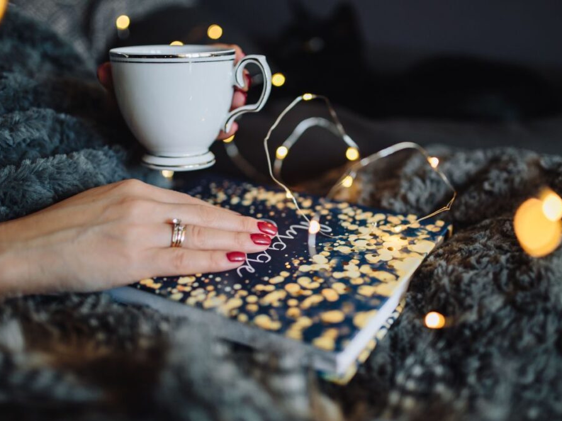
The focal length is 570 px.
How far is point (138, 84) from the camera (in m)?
0.385
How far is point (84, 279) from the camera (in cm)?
33.2
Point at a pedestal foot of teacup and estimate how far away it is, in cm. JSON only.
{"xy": [179, 162], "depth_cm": 41.7}
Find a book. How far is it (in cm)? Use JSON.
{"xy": [301, 276], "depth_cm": 34.4}
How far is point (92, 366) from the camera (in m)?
0.275
